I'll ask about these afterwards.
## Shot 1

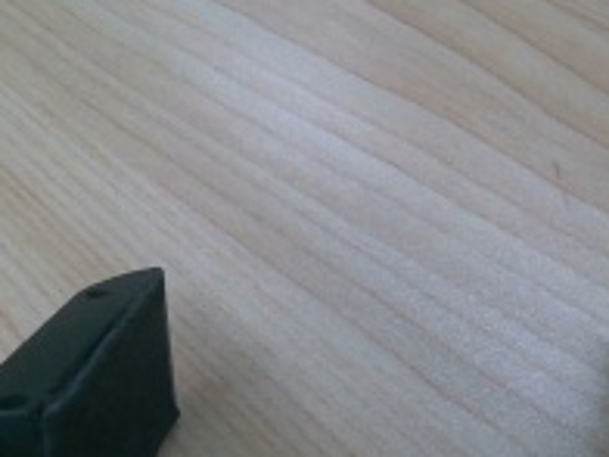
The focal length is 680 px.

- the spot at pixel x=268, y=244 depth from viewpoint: 12.0 centimetres
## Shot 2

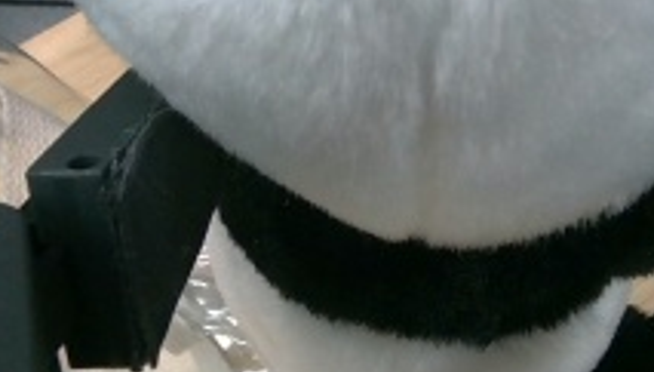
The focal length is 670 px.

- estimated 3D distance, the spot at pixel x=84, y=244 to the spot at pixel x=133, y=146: 1.2 centimetres
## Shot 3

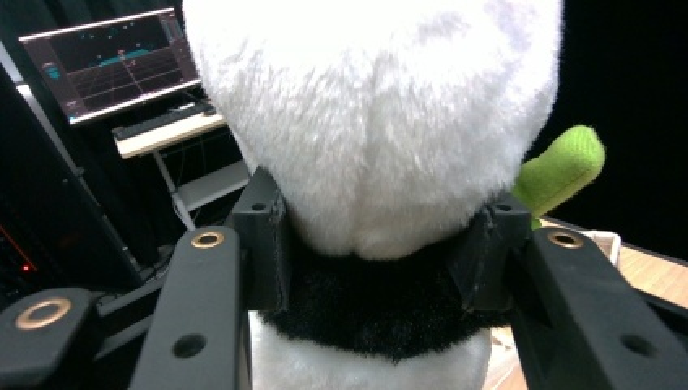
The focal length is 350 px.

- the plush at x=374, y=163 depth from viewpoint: 7.1 centimetres
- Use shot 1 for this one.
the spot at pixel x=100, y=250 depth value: 12.1 centimetres
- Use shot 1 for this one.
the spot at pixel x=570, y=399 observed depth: 10.2 centimetres
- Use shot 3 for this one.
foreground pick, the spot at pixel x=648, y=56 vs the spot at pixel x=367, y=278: the spot at pixel x=367, y=278
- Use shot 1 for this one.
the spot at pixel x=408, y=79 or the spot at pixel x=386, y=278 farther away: the spot at pixel x=408, y=79
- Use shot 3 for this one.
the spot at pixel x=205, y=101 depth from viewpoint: 178.9 centimetres
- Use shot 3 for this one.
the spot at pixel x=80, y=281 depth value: 170.5 centimetres
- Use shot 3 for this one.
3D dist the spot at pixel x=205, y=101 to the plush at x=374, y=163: 191.9 centimetres
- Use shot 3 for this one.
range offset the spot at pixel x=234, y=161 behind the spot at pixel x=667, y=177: 149.2 centimetres
